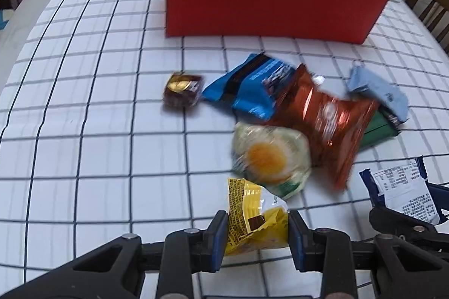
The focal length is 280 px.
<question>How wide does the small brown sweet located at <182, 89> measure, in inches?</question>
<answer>It measures about 1.2 inches.</answer>
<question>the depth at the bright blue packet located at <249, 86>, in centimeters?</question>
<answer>24.4 centimeters.</answer>
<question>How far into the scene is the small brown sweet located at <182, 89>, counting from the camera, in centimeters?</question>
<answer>The small brown sweet located at <182, 89> sits about 23.0 centimeters away.</answer>
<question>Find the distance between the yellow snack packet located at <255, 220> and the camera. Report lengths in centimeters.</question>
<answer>The yellow snack packet located at <255, 220> sits about 14.0 centimeters away.</answer>
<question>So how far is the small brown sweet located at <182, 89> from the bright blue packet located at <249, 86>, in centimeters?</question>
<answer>That's roughly 5.9 centimeters.</answer>
